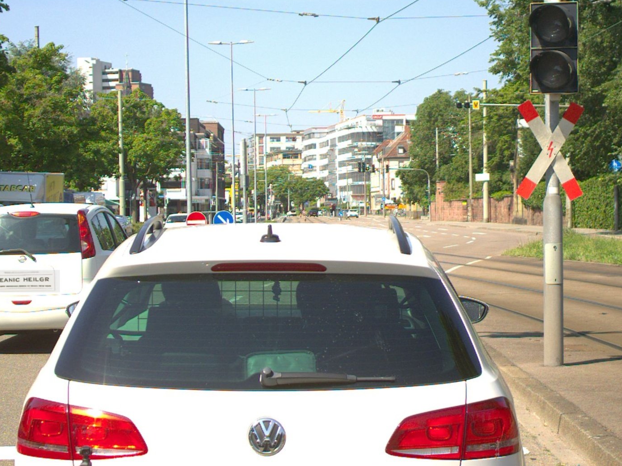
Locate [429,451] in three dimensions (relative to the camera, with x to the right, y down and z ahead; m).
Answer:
(0.35, 0.64, 4.54)

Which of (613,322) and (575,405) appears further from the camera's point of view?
(613,322)

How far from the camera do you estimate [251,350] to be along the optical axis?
14.7 feet

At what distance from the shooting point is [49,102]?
6527cm

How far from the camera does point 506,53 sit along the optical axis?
59640 millimetres

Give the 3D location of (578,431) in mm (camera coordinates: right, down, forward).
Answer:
(1696, 1251, 9795)

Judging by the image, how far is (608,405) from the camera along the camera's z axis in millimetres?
10343

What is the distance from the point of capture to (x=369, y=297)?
4494mm

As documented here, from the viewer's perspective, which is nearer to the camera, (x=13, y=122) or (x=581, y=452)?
(x=581, y=452)

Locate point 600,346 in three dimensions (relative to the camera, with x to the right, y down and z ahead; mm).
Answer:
(2753, 1070, 14705)

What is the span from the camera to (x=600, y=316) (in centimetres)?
1847

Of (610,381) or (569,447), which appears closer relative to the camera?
(569,447)

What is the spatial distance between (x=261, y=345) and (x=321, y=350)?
0.59 feet

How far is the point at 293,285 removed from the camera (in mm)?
4688

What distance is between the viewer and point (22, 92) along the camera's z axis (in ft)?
208

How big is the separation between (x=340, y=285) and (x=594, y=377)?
7.88 m

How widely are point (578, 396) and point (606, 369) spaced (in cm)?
176

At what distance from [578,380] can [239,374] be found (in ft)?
25.8

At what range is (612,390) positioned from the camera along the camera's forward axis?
36.7 feet

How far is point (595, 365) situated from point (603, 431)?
147 inches

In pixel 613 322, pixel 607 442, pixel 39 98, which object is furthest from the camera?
pixel 39 98

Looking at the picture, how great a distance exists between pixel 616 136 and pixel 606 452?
50.8 meters

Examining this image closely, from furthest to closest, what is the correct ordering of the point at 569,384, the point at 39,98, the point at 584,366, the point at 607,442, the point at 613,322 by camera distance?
the point at 39,98 → the point at 613,322 → the point at 584,366 → the point at 569,384 → the point at 607,442
